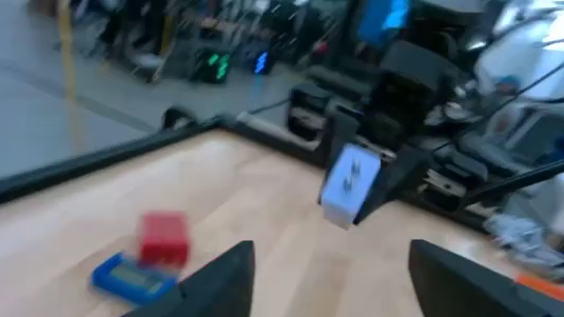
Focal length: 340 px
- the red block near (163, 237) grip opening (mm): 44
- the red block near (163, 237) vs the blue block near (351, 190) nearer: blue block
